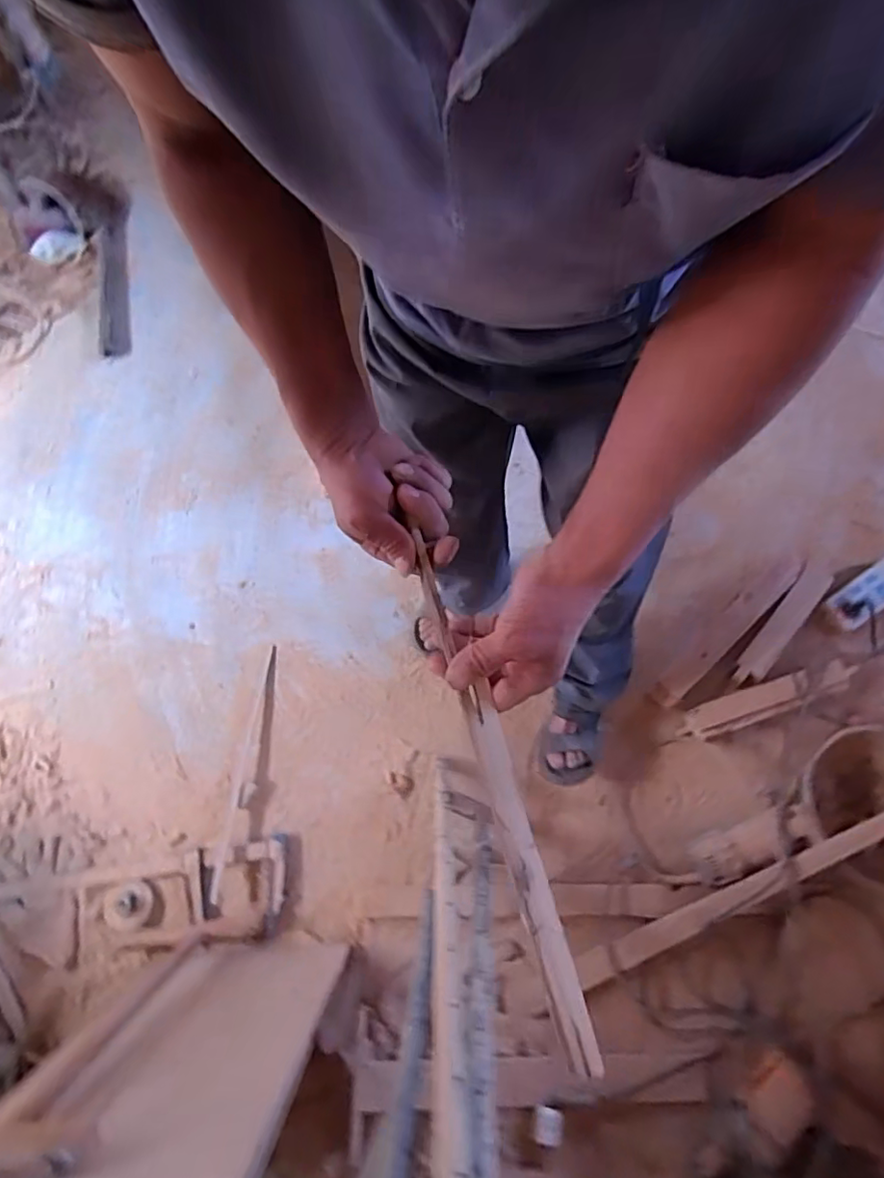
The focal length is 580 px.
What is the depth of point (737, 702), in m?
1.12
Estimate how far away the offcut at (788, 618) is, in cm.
120.3
